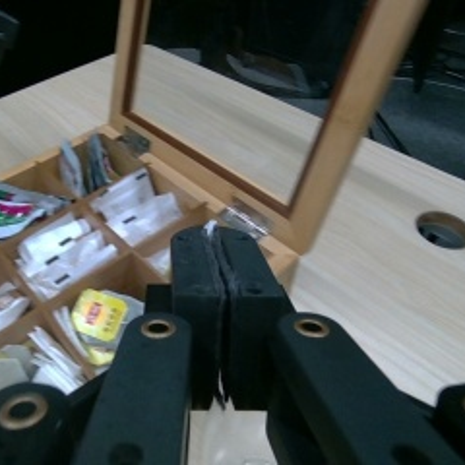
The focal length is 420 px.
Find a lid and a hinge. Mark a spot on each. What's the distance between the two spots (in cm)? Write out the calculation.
Lid: pixel (233, 109), depth ≈ 35.1 cm
Hinge: pixel (243, 217), depth ≈ 30.7 cm
Difference in the image plane ≈ 9.2 cm
Depth difference = 35.1 - 30.7 = 4.4 cm
Straight-line distance = √(difference in the image plane² + depth difference²) = √(9.2² + 4.4²) = 10.2 cm
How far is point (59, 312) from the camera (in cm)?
26.5
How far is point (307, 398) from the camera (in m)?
0.06
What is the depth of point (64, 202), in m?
0.32
